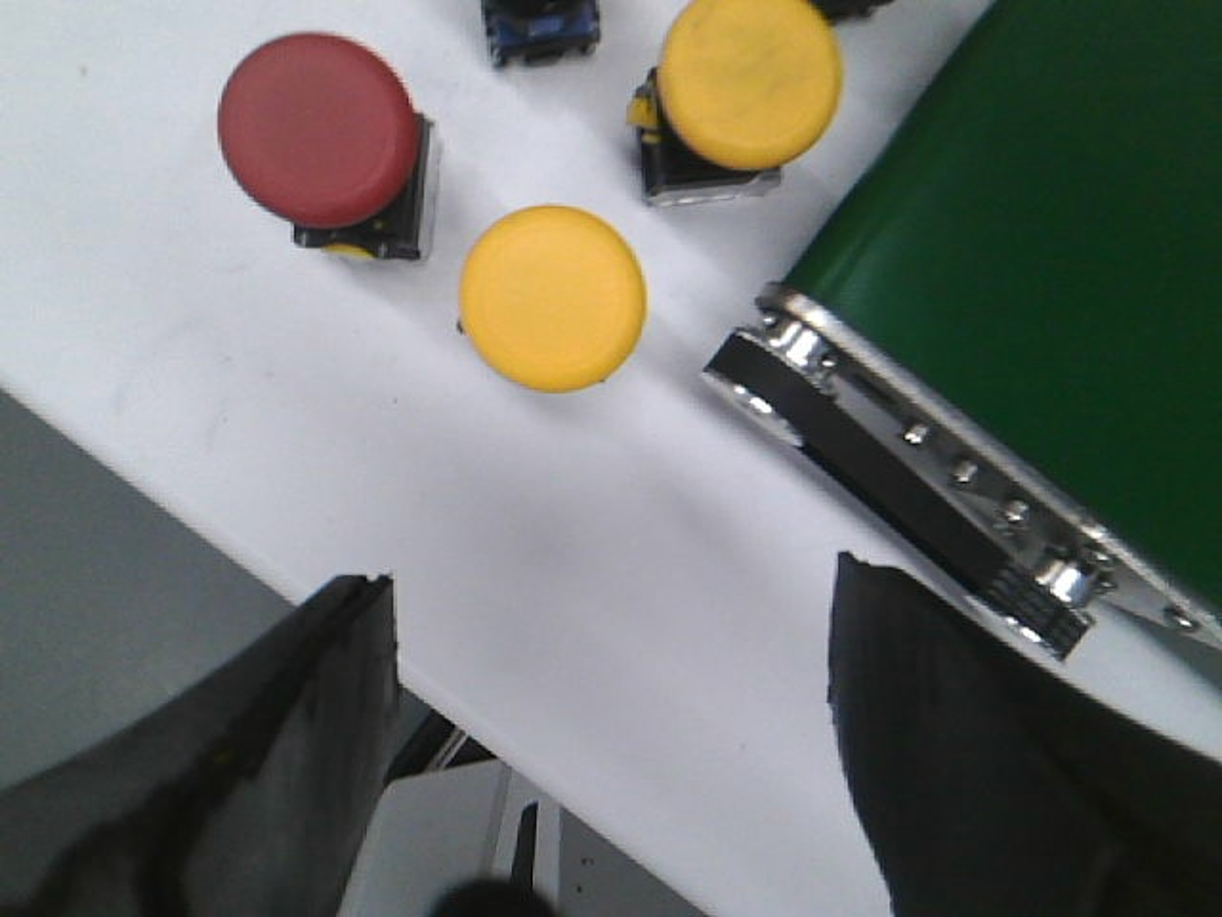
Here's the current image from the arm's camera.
**Question:** Taking x as the pixel column, increasing rightward, which object would argmax over x return: the yellow button seen at (554, 285) or the red button seen at (316, 123)?
**Answer:** The yellow button

**Question:** To wedge a folded napkin into the gap between the yellow button seen at (554, 285) and the red button seen at (316, 123), which side of the yellow button seen at (554, 285) should it go against, from the camera's view: left or right?
**Answer:** Left

**Question:** Which of the yellow button seen at (554, 285) or the red button seen at (316, 123) has the larger y coordinate if y increases downward in the image?
**Answer:** The yellow button

